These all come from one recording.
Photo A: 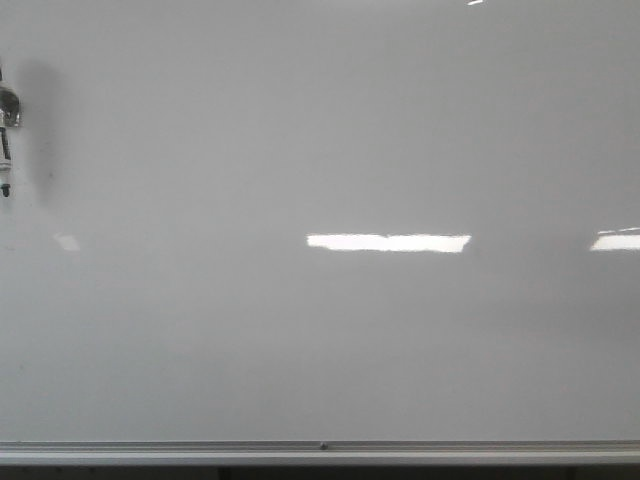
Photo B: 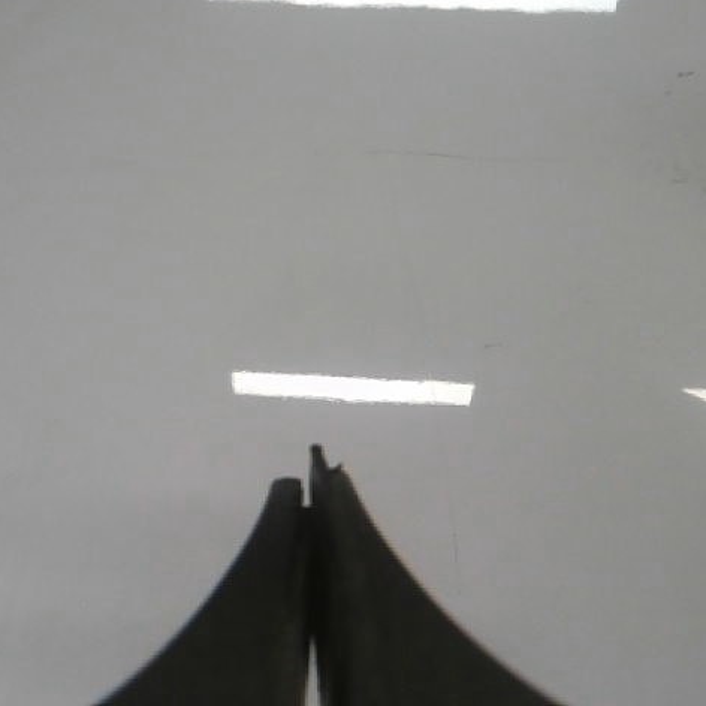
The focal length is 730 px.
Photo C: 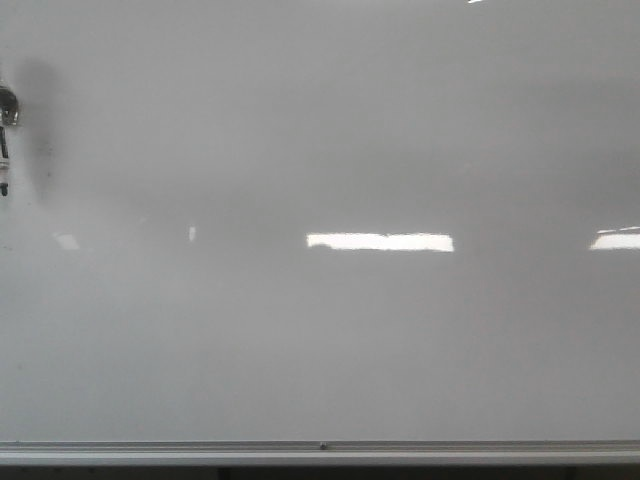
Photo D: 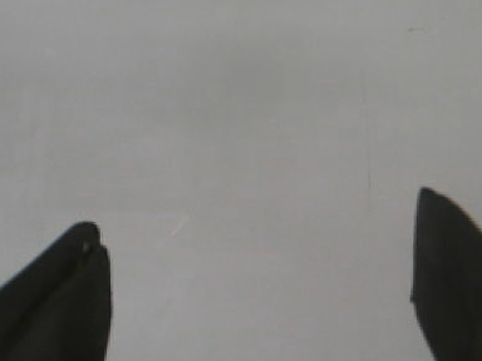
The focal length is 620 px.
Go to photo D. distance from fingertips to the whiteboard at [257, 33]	24.8 cm
